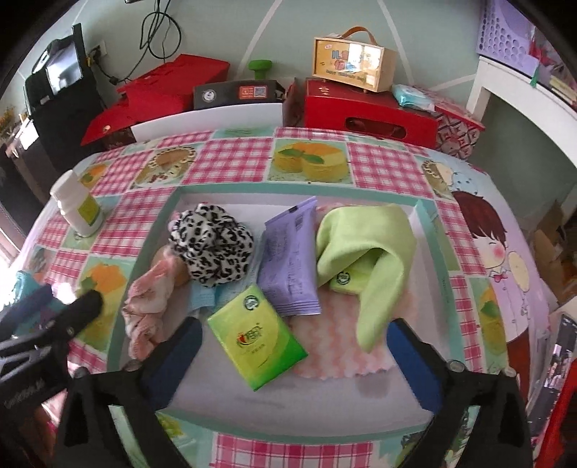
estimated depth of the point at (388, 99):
16.8 in
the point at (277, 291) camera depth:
6.5 in
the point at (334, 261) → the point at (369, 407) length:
4.8 in
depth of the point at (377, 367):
5.7 in
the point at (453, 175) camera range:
12.1 in
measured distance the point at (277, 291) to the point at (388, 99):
22.2 in
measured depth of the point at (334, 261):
5.8 in
